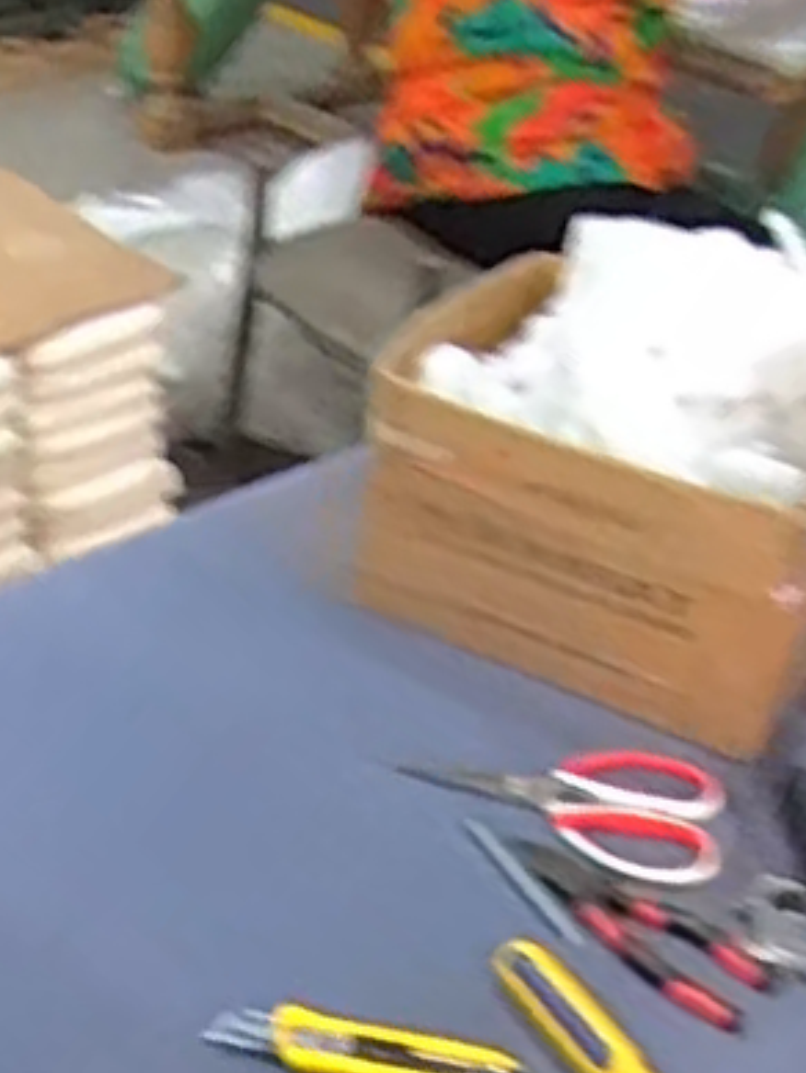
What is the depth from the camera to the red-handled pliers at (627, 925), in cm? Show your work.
Edge pixels: (510, 839), (744, 1018)
True size across the line of sight ~ 16.3 cm
Apparent size = sqrt((744 - 510)**2 + (1018 - 839)**2) = 295 px
Focal length ~ 1560 px
Depth = focal length * true size / apparent size = 1560 * 16.3 / 295 = 86.2 cm
